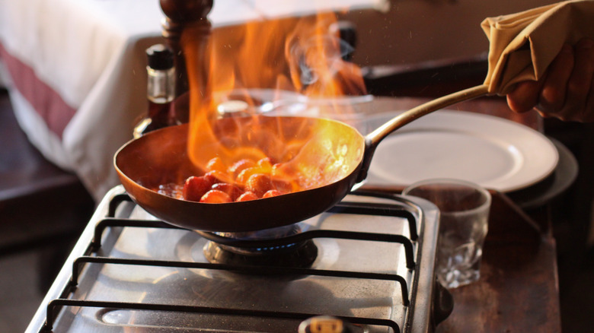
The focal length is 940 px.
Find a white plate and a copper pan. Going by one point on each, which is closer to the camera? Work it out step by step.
White plate: at (462, 151), depth ≈ 140.4 cm
Copper pan: at (266, 210), depth ≈ 88.3 cm
Depths: 88.3 < 140.4
Closer: copper pan
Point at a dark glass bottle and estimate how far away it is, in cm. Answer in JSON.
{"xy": [158, 90], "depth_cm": 109.9}
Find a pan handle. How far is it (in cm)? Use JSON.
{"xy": [412, 116], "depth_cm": 97.5}
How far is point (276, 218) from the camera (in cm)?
89.4
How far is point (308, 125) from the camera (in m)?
1.045
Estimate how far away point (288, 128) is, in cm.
105.7
